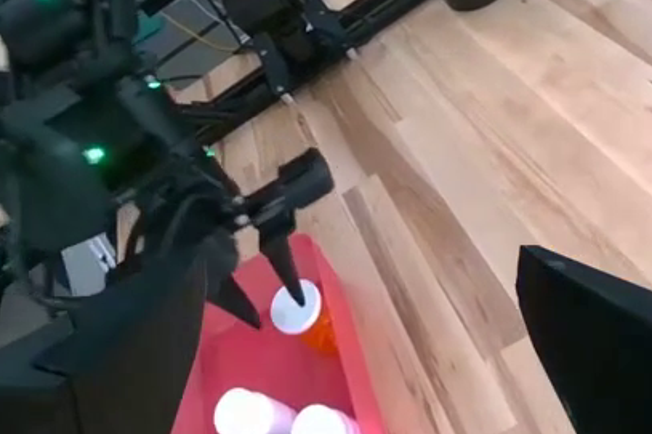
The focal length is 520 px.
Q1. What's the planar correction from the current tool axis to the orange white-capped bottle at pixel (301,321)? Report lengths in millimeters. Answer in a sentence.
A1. To center the orange white-capped bottle at pixel (301,321) on the tool axis, the gripper moves 25 millimeters left and 201 millimeters down.

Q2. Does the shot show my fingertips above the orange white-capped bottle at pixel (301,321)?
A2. Yes.

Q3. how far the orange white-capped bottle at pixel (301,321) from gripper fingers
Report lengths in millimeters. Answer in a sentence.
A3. The separation between the fingertips and the orange white-capped bottle at pixel (301,321) measures 325 millimeters.

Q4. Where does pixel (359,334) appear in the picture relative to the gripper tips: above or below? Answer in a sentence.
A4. Pixel (359,334) appears below the gripper tips in the picture.

